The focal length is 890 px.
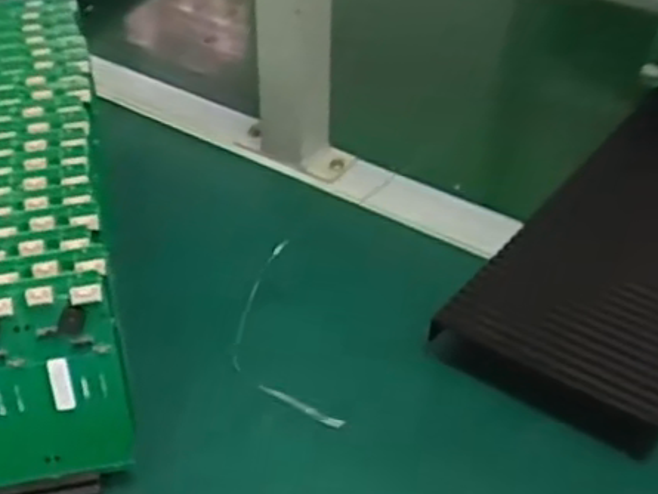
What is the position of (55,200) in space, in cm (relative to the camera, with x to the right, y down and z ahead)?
(-15.9, -2.7, 50.5)

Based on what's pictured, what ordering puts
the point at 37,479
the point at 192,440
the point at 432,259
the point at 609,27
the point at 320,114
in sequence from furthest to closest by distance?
the point at 609,27 → the point at 320,114 → the point at 432,259 → the point at 192,440 → the point at 37,479

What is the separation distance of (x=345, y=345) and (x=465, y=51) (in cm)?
66.3

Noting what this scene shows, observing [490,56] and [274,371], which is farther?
[490,56]

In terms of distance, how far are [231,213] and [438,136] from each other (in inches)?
21.35

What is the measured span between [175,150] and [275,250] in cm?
14.7

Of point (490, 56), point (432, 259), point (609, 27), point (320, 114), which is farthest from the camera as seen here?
point (490, 56)

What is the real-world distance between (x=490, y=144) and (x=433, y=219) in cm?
48.6

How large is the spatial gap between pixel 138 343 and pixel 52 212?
12.2 centimetres

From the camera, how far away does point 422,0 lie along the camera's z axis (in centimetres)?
115.8

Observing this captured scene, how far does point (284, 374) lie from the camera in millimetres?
553

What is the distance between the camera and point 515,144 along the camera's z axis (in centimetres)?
109.1

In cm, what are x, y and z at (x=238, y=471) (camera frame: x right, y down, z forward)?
(-5.3, 13.2, 51.3)

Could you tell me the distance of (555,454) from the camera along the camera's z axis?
53.6cm

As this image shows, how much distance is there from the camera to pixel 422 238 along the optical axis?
646mm

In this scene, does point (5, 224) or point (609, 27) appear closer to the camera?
point (5, 224)

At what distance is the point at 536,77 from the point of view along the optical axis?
106.5 centimetres

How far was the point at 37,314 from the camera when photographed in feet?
1.474

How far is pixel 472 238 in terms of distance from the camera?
0.632m

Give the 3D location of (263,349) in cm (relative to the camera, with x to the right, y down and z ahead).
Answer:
(-4.3, 6.7, 57.3)

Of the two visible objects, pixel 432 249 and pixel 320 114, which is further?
pixel 320 114

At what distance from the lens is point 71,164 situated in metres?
0.531

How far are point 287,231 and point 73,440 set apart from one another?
0.828ft
